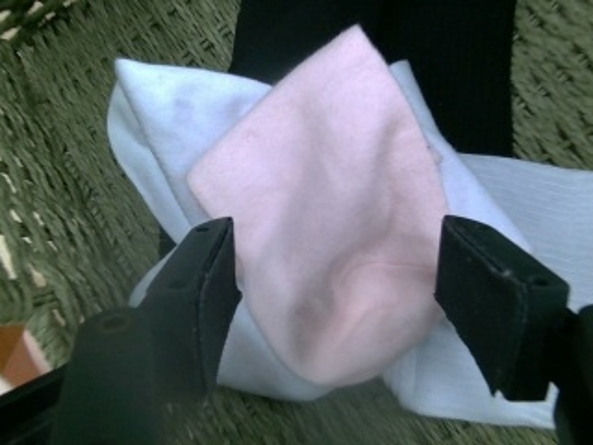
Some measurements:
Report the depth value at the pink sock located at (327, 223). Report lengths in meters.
0.13 m.
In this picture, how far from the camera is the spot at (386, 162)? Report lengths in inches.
5 in.
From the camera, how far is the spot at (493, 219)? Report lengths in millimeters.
133 mm.
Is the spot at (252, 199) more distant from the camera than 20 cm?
No.
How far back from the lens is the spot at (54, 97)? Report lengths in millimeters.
199 mm.
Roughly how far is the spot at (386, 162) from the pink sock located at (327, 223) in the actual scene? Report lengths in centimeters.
3 cm.
